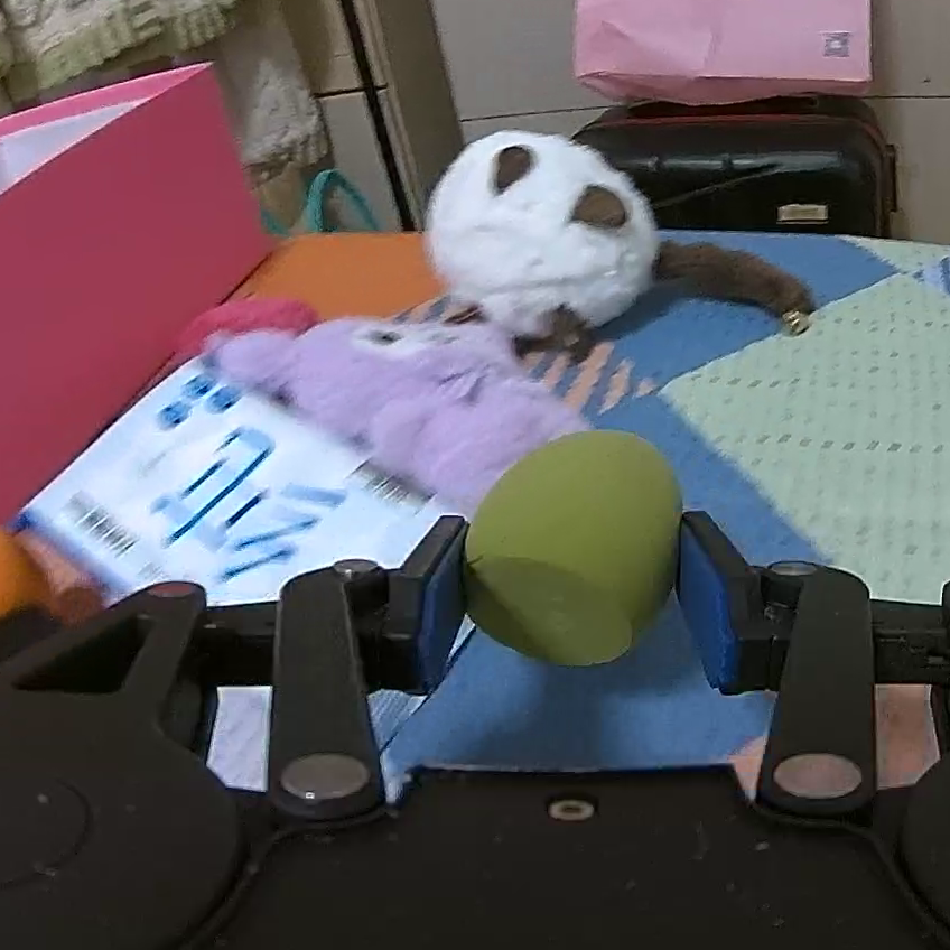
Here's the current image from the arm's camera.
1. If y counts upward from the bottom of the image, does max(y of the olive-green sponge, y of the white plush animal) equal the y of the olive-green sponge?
No.
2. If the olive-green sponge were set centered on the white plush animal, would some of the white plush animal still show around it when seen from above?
Yes.
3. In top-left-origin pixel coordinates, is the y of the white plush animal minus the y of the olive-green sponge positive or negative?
Negative.
